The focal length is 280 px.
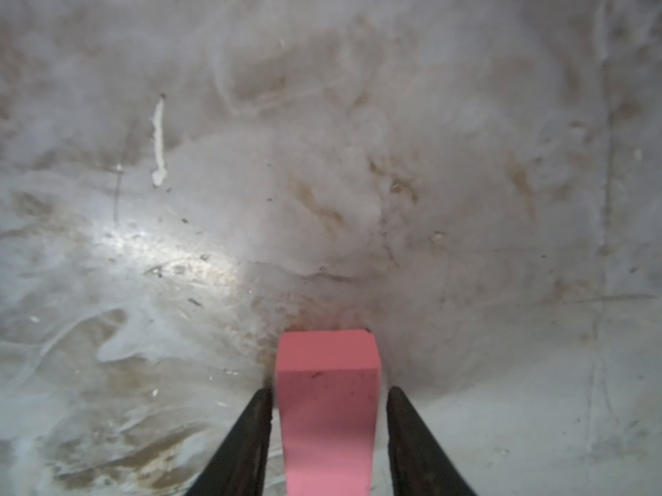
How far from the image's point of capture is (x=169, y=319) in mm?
84

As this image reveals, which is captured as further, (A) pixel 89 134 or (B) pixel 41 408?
(B) pixel 41 408

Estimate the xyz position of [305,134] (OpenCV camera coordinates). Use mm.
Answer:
(-6, -25, 66)

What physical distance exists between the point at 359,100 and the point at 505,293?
68 millimetres

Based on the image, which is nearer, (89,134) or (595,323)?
(89,134)

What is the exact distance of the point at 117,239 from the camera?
74 millimetres

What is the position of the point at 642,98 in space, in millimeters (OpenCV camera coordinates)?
(74, -33, 66)

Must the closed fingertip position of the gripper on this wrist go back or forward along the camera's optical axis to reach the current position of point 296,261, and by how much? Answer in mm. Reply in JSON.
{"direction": "back", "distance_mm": 17}

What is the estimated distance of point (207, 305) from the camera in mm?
83

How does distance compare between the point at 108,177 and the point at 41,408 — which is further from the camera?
the point at 41,408

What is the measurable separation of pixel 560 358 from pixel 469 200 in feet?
0.223

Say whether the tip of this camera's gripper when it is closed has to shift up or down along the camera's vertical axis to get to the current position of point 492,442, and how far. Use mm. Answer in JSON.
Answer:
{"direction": "down", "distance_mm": 23}

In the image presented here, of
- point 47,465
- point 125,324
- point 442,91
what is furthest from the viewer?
point 47,465

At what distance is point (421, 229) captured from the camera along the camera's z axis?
7.6cm

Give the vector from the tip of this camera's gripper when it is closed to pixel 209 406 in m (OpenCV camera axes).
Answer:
(-0.043, 0.002, 0.003)

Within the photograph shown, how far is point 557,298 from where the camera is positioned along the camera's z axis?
0.087m

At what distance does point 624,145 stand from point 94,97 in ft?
0.415

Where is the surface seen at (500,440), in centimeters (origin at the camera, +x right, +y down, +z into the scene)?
(6.8, 7.2, 11.3)

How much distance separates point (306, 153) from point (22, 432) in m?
0.137

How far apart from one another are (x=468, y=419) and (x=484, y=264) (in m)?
0.063

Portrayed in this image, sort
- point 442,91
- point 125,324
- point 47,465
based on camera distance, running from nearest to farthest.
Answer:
point 442,91 → point 125,324 → point 47,465

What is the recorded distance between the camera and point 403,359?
0.308 feet

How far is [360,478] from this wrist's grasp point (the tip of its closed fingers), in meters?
0.026

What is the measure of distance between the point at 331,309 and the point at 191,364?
49 millimetres

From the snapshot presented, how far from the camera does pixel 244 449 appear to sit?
69mm

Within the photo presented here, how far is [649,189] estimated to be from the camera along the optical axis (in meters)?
0.075

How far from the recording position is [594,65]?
63 mm
